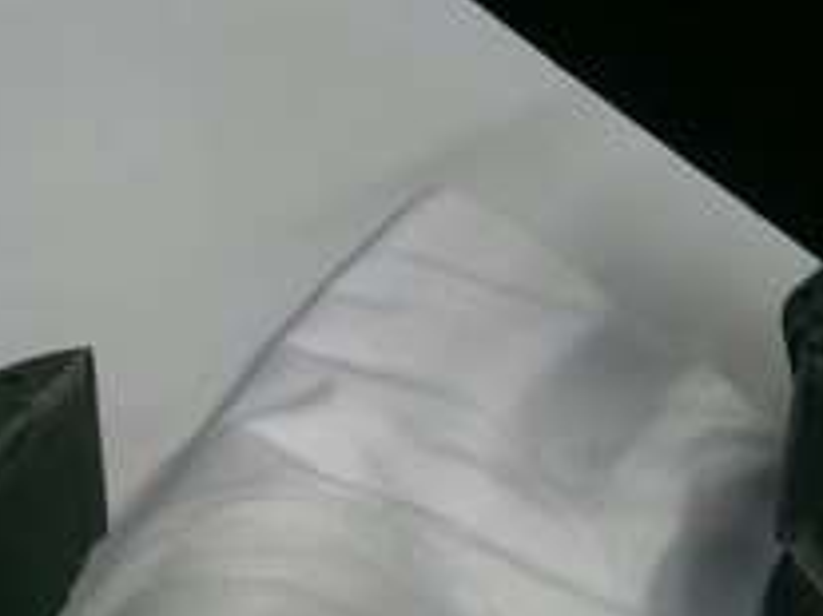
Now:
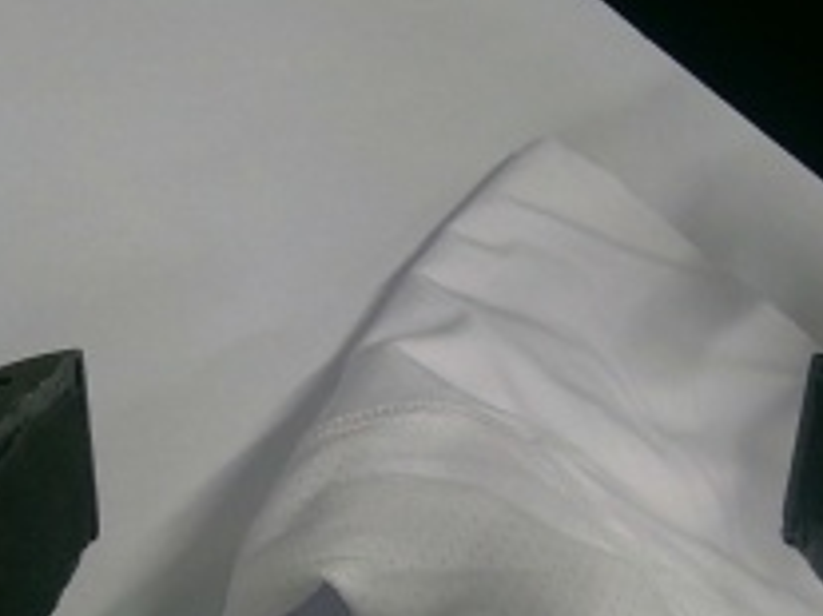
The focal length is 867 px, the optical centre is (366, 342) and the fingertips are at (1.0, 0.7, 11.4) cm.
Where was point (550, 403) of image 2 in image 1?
[418, 470]
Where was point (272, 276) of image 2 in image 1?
[130, 354]
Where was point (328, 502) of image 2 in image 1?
[132, 614]
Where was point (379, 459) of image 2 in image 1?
[196, 559]
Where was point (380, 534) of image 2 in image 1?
out of view
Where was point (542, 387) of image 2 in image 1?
[410, 454]
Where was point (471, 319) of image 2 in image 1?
[336, 387]
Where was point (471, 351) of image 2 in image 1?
[329, 423]
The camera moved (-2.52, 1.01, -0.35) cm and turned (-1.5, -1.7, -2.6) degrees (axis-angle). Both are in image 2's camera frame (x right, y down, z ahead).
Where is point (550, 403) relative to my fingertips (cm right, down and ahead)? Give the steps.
In image 1: (418, 470)
Lens distortion: small
Corrected for the turn = (418, 470) rotated by (1.5, 1.7, 2.6) degrees = (438, 450)
Parallax in x = 438 − 550 = -112 px
Pixels from centre = 438 − 366 = 72 px
Depth = (focal length × move right − pixels from centre × move ahead) / parallax = (867 × (-2.52) − 72 × (-0.35)) / (-112) = (-2184.84 − (-25.2)) / (-112) = -2159.64 / (-112) = 19.3 cm
Right of the camera = (x − centre x) × depth / focal length = (550 − 366) × 19.3 / 867 = 4.1 cm
Down from the camera = (y − centre y) × depth / focal length = (403 − 342) × 19.3 / 867 = 1.4 cm
From the fingertips = (right, down, depth) − fingertips = (4.1, 1.4, 19.3) − (1.0, 0.7, 11.4) = (3.1, 0.7, 7.9) cm
If I closed now, would that point be between the fingertips? no
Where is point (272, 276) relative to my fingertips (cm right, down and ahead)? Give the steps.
In image 1: (130, 354)
Lens distortion: small
Corrected for the turn = (130, 354) rotated by (1.5, 1.7, 2.6) degrees = (158, 321)
Parallax in x = 158 − 272 = -114 px
Pixels from centre = 158 − 366 = -208 px
Depth = (focal length × move right − pixels from centre × move ahead) / parallax = (867 × (-2.52) − (-208) × (-0.35)) / (-114) = (-2184.84 − 72.8) / (-114) = -2257.64 / (-114) = 19.8 cm
Right of the camera = (x − centre x) × depth / focal length = (272 − 366) × 19.8 / 867 = -2.1 cm
Down from the camera = (y − centre y) × depth / focal length = (276 − 342) × 19.8 / 867 = -1.5 cm
From the fingertips = (right, down, depth) − fingertips = (-2.1, -1.5, 19.8) − (1.0, 0.7, 11.4) = (-3.1, -2.2, 8.4) cm
If I closed now, would that point be between the fingertips? no
